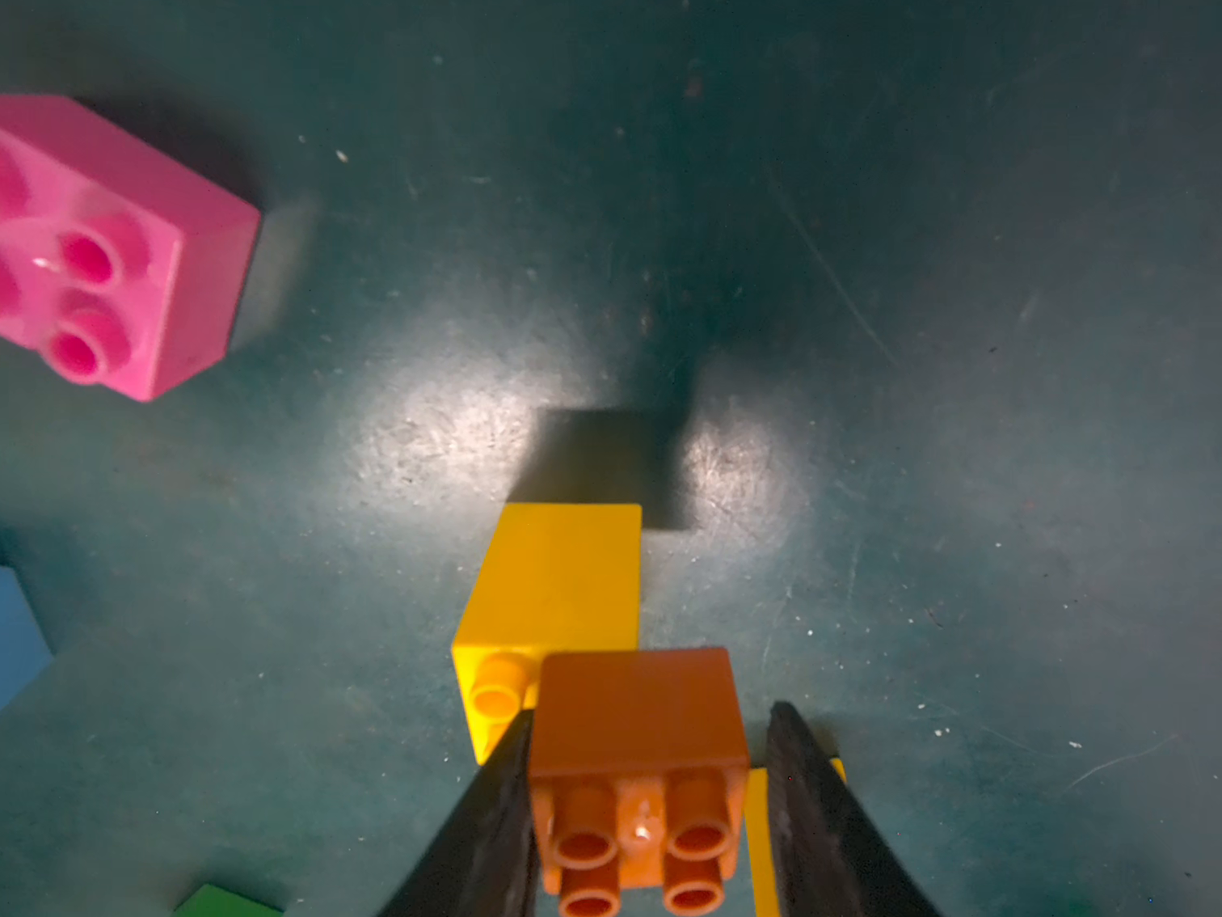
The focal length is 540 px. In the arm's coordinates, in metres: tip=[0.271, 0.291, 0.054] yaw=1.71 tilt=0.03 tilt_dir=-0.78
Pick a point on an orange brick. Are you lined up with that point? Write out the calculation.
Orange brick: at (638, 771)
Going straight down, the gripper lands at: (644, 741)
Gap right in the picture ≈ -0.001 m
Gap up in the picture ≈ 0.016 m (as if seen from straight overhead; perspective puts the point's pixel below the landing spot)
Picture right, in the arm's axes = (cos(yaw), sin(yaw)) = (cos(1.71), sin(1.71)) = (-0.139, 0.990)
Picture up, in the arm's axes = (-sin(yaw), cos(yaw)) = (-0.990, -0.139)
Move = gap right × picture right + gap up × picture up = -0.001 × (-0.139, 0.990) + 0.016 × (-0.990, -0.139) = (-0.016, -0.003) m
Goal = tip + move = (0.271, 0.291) + (-0.016, -0.003) = (0.255, 0.288) m
Length of the move = √((-0.016)² + (-0.003)²) = 0.016 m
Lined up (within 0.02 m)? 0.016 < 0.02, so yes
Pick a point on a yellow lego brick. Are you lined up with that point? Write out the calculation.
Yellow lego brick: at (557, 592)
Going straight down, the gripper lands at: (644, 741)
Gap right in the picture ≈ -0.018 m
Gap up in the picture ≈ 0.017 m
Picture right, in the arm's axes = (cos(yaw), sin(yaw)) = (cos(1.71), sin(1.71)) = (-0.139, 0.990)
Picture up, in the arm's axes = (-sin(yaw), cos(yaw)) = (-0.990, -0.139)
Move = gap right × picture right + gap up × picture up = -0.018 × (-0.139, 0.990) + 0.017 × (-0.990, -0.139) = (-0.014, -0.020) m
Goal = tip + move = (0.271, 0.291) + (-0.014, -0.020) = (0.257, 0.271) m
Length of the move = √((-0.014)² + (-0.020)²) = 0.024 m
Lined up (within 0.02 m)? 0.024 ≥ 0.02, so no
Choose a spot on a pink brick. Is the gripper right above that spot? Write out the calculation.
Pink brick: at (88, 248)
Going straight down, the gripper lands at: (644, 741)
Gap right in the picture ≈ -0.083 m
Gap up in the picture ≈ 0.074 m
Picture right, in the arm's axes = (cos(yaw), sin(yaw)) = (cos(1.71), sin(1.71)) = (-0.139, 0.990)
Picture up, in the arm's axes = (-sin(yaw), cos(yaw)) = (-0.990, -0.139)
Move = gap right × picture right + gap up × picture up = -0.083 × (-0.139, 0.990) + 0.074 × (-0.990, -0.139) = (-0.062, -0.092) m
Goal = tip + move = (0.271, 0.291) + (-0.062, -0.092) = (0.209, 0.199) m
Length of the move = √((-0.062)² + (-0.092)²) = 0.111 m
Lined up (within 0.02 m)? 0.111 ≥ 0.02, so no
